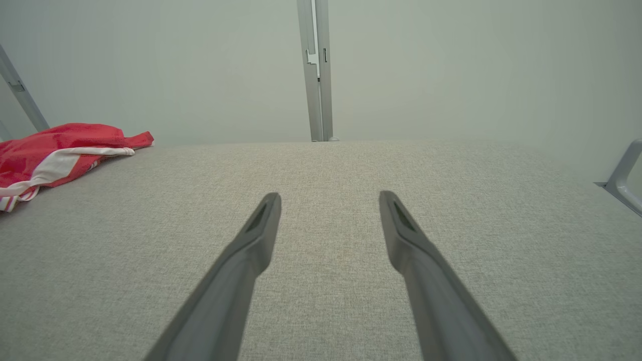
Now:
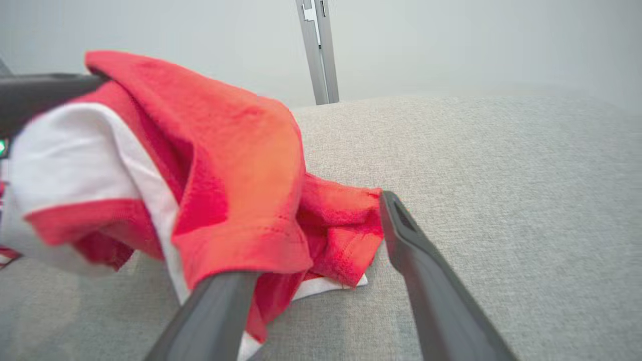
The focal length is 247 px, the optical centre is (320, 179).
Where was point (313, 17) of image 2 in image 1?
[315, 61]
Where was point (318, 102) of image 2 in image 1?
[313, 139]
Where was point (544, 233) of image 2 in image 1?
[494, 280]
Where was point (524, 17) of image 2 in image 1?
[502, 81]
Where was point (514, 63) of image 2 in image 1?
[492, 119]
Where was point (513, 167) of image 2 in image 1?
[475, 219]
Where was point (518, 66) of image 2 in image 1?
[495, 122]
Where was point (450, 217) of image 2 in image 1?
hidden
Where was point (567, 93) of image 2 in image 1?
[530, 154]
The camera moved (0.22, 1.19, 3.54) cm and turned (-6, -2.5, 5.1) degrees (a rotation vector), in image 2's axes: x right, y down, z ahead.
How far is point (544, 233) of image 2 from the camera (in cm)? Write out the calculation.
Same point in image 1: (494, 280)
Lens distortion: too large to triangulate
Estimated depth ≈ 17.5 cm
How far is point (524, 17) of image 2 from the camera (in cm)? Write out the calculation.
Same point in image 1: (502, 81)
Lens distortion: too large to triangulate
Estimated depth ≈ 58.1 cm
